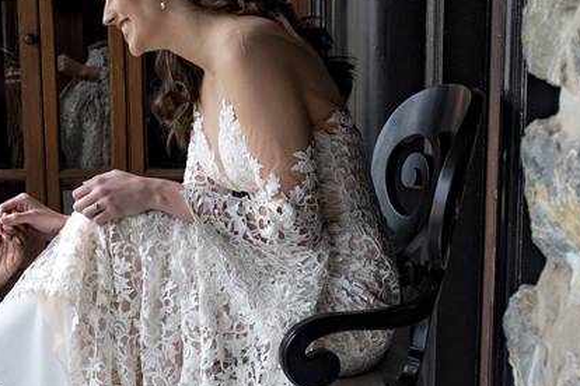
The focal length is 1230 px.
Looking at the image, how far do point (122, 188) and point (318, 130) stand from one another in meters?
0.41

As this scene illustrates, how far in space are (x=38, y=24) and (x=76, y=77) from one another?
19 centimetres

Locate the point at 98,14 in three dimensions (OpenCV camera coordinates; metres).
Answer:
(-0.56, -0.53, 3.57)

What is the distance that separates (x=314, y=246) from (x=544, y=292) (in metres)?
0.73

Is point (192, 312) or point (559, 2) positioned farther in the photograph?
point (192, 312)

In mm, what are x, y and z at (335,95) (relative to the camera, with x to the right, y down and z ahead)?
(88, -189, 2403)

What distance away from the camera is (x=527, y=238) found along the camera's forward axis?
5.92ft

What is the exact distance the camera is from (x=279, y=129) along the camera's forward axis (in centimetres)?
227

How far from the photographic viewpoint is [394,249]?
2.45 metres

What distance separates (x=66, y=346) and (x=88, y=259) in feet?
0.52

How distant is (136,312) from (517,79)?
0.81 metres

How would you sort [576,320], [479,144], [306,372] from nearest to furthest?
[576,320] → [306,372] → [479,144]

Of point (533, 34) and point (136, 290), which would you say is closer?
point (533, 34)

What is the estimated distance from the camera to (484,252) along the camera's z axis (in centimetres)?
312

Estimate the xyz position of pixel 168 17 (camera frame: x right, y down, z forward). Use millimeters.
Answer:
(-248, -360, 2499)

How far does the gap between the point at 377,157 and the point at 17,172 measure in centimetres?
152

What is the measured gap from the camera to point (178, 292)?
221 centimetres

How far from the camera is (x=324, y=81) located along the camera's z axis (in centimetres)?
240

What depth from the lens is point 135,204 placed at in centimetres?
223

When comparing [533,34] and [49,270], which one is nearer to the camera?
[533,34]

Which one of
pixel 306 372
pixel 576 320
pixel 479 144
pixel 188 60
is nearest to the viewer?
pixel 576 320

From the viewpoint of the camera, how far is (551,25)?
155 cm

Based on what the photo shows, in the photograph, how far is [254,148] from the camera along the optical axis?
2.28 metres
